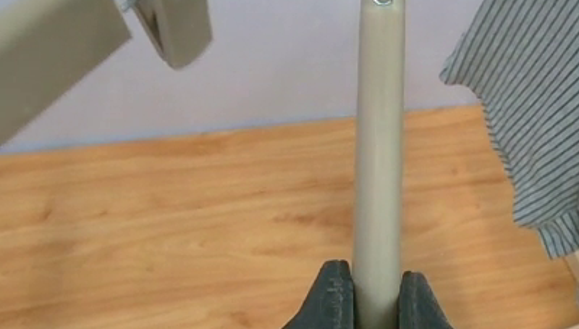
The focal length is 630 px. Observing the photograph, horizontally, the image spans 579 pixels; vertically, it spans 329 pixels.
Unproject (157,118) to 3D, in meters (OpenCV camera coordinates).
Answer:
(-0.146, -0.051, 0.745)

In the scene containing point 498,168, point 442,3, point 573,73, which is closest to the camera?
point 573,73

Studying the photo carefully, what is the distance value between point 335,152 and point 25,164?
1.145 ft

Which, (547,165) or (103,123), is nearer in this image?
(547,165)

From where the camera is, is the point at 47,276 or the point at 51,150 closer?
the point at 47,276

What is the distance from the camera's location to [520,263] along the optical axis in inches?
26.00

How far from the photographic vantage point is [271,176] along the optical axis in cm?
73.6

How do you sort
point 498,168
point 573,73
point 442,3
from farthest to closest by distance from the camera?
point 498,168 → point 442,3 → point 573,73

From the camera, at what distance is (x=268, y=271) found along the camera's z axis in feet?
2.190

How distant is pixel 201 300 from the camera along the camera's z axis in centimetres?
65.2

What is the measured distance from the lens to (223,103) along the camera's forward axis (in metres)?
0.739

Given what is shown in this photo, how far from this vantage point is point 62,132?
29.41 inches

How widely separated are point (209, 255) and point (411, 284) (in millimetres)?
569

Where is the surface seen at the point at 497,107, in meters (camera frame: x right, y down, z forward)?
(0.151, -0.041, 0.441)

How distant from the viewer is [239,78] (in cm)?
70.9

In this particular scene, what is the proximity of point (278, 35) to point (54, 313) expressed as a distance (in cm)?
35.7

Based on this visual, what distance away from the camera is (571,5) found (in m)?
0.347

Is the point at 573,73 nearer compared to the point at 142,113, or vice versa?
the point at 573,73

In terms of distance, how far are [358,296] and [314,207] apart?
1.932ft

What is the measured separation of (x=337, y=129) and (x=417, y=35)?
0.157m

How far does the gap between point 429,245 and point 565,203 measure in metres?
0.271

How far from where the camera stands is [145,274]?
0.671m

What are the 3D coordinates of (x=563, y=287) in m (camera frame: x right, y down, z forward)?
(0.300, 0.134, 0.641)
